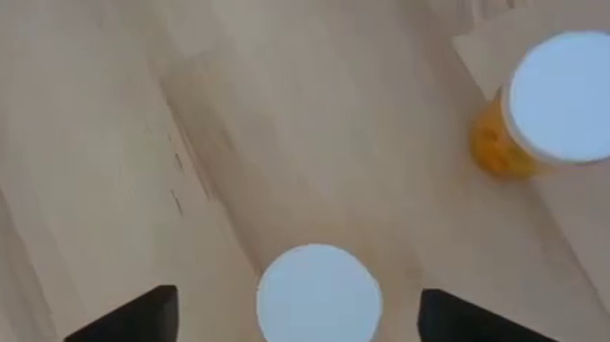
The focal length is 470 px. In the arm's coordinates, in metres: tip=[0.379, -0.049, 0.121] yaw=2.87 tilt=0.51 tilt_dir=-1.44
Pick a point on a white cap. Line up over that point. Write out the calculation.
White cap: pixel (318, 294)
Going straight down, the gripper lands at: (331, 304)
Gap right in the picture ~ -0.005 m
Gap up in the picture ~ 0.004 m
Picture right, in the arm's axes = (cos(yaw), sin(yaw)) = (cos(2.87), sin(2.87)) = (-0.963, 0.268)
Picture up, in the arm's axes = (-sin(yaw), cos(yaw)) = (-0.268, -0.963)
Move = gap right * picture right + gap up * picture up = -0.005 * (-0.963, 0.268) + 0.004 * (-0.268, -0.963) = (0.004, -0.005) m
New position = tip + move = (0.379, -0.049) + (0.004, -0.005) = (0.383, -0.054) m
Length of the move = sqrt(0.004**2 + (-0.005)**2) = 0.006 m
Lined up to begin with (within 0.02 m)? 0.006 < 0.02, so yes
